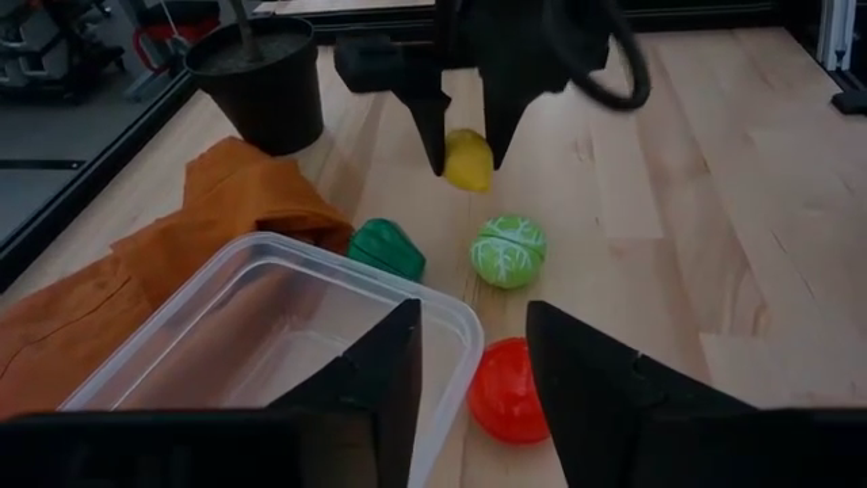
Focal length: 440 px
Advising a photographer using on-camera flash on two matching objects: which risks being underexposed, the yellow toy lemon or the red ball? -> the yellow toy lemon
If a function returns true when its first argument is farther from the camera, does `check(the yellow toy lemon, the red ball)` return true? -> yes
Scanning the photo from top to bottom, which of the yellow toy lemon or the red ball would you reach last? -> the red ball
